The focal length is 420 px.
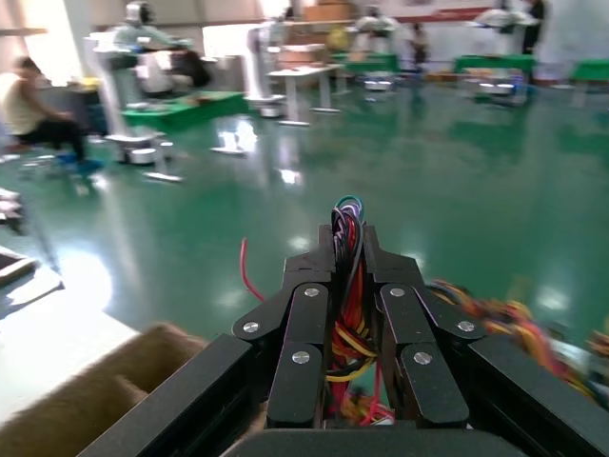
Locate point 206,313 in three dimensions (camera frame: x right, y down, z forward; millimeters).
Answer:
(-525, 461, 2261)

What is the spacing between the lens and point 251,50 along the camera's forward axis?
6396 mm

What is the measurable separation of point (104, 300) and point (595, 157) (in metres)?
4.312

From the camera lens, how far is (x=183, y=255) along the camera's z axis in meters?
2.868

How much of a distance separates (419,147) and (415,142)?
6.59 inches

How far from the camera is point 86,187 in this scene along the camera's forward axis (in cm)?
438.1

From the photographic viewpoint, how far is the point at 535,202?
3156 mm

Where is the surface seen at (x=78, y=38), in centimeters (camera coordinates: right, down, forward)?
(-283.9, -238.9, 531.1)

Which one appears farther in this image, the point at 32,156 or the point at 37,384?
the point at 32,156

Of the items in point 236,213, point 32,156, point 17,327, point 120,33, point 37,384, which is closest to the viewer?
point 37,384

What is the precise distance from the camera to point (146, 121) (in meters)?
3.949

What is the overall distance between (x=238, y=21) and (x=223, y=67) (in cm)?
77.3

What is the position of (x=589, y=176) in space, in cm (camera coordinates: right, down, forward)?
(246.2, -44.8, 347.1)

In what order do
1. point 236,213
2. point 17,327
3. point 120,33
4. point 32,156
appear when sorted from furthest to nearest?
point 32,156
point 120,33
point 236,213
point 17,327

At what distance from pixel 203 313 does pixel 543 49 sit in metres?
6.954

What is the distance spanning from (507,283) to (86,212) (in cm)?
343.7

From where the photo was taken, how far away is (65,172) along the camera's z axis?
4.906m

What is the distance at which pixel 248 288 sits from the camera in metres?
2.419

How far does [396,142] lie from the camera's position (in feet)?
15.658

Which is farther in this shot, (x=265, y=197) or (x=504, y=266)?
(x=265, y=197)

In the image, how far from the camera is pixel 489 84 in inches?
273.50

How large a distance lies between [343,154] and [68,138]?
116.00 inches

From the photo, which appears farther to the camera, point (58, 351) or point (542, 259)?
point (542, 259)
